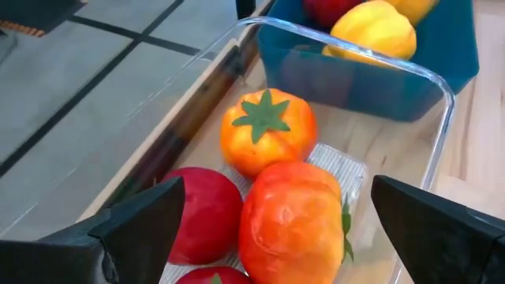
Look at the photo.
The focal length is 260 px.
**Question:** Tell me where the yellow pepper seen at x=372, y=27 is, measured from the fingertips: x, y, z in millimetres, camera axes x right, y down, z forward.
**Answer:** 96, -125, 119

